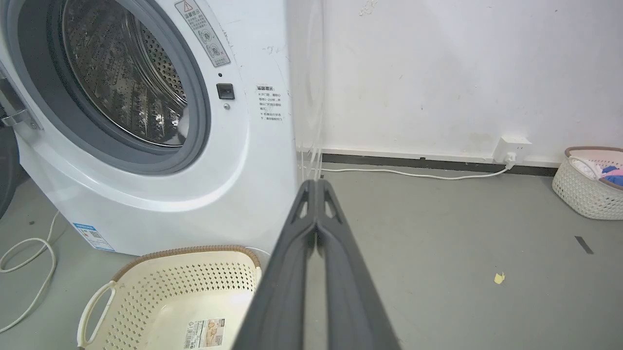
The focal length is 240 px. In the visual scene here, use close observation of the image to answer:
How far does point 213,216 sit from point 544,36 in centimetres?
101.0

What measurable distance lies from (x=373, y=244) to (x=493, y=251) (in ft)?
1.114

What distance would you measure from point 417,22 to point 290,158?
62.1 cm

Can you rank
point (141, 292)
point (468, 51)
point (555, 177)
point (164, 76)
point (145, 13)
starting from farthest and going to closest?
point (555, 177), point (468, 51), point (164, 76), point (141, 292), point (145, 13)

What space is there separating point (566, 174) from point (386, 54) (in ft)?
2.450

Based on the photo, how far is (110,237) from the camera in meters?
0.597

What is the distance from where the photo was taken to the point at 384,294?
1.870ft

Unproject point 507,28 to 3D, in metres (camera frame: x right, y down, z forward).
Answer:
(0.565, -0.408, 0.652)

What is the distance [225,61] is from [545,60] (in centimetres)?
92.2

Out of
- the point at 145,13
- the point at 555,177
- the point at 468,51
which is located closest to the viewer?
the point at 145,13

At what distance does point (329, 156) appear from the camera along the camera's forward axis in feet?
3.211

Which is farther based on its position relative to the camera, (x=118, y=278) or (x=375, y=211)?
(x=375, y=211)

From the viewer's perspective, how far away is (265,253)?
51.6 centimetres

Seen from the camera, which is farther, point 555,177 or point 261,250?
point 555,177

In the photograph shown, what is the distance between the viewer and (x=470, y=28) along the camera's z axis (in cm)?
66.5

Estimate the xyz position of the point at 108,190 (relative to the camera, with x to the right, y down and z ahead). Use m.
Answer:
(-0.431, 0.041, 0.497)

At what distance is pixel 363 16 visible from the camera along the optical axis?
688 millimetres

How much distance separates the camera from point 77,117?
0.444 meters

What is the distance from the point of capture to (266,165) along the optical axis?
37.4 cm

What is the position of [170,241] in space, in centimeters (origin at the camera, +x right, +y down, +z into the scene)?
(-33.1, 16.6, 55.7)

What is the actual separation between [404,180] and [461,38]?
0.487 metres

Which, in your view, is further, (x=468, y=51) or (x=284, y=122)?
(x=468, y=51)

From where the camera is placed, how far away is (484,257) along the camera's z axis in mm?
642
